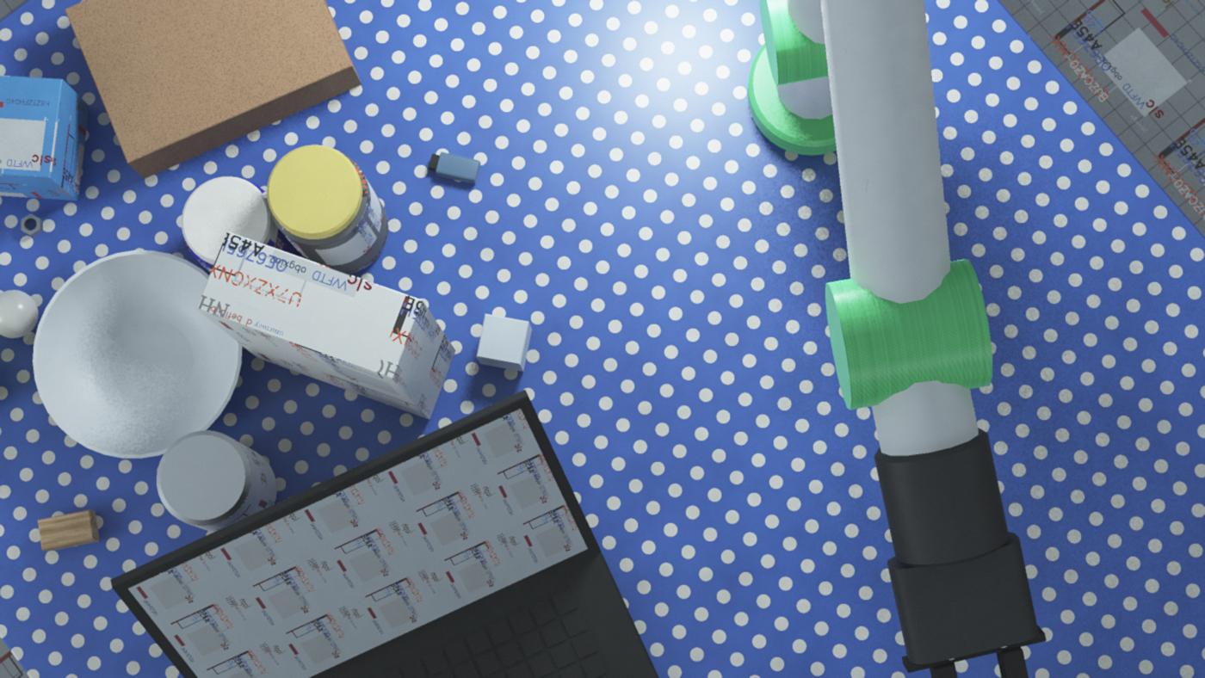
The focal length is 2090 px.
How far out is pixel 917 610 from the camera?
1.316 meters

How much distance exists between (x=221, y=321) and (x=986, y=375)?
0.578 meters

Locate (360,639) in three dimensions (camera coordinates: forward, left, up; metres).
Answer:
(1.660, 0.192, -0.239)

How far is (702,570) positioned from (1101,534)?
0.322 metres

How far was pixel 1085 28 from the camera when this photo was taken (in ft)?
8.240

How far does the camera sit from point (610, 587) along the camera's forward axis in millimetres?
1682

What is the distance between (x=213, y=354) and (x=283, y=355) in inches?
4.76

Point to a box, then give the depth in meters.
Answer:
(207,70), 1.725 meters

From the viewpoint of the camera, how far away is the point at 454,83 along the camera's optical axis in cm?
177.1

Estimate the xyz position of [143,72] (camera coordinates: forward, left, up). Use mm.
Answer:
(1727, 379, 220)

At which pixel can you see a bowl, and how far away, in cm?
(133, 355), 173.8 cm

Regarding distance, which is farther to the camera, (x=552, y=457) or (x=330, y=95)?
(x=330, y=95)

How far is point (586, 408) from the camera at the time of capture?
1720mm

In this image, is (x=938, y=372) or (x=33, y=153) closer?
(x=938, y=372)

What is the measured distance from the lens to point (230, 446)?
1.615m

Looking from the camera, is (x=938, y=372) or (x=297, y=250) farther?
(x=297, y=250)

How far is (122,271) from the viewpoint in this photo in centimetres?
172.2

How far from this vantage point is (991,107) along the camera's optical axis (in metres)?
1.749

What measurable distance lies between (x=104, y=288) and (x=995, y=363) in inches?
28.98
